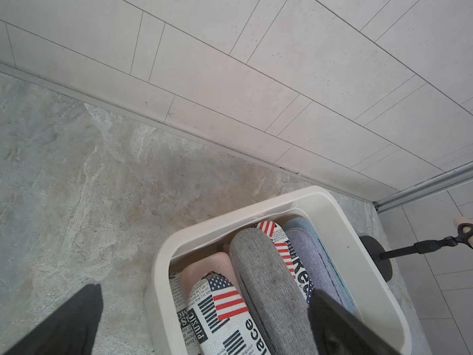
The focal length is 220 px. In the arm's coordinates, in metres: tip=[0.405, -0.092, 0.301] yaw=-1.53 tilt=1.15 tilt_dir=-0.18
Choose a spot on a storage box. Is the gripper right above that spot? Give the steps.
Storage box: at (312, 203)
Going straight down, the gripper lands at: (113, 324)
Error right in the picture ~ 0.259 m
Error up in the picture ~ 0.155 m
Picture right, in the arm's axes = (cos(yaw), sin(yaw)) = (cos(-1.53), sin(-1.53)) = (0.041, -0.999)
Picture up, in the arm's axes = (-sin(yaw), cos(yaw)) = (0.999, 0.041)
Move = error right * picture right + error up * picture up = 0.259 * (0.041, -0.999) + 0.155 * (0.999, 0.041) = (0.165, -0.252) m
New position = tip + move = (0.405, -0.092) + (0.165, -0.252) = (0.570, -0.344) m
Distance to move = sqrt(0.165**2 + (-0.252)**2) = 0.301 m
Lined up (within 0.02 m)? 0.301 >= 0.02, so no
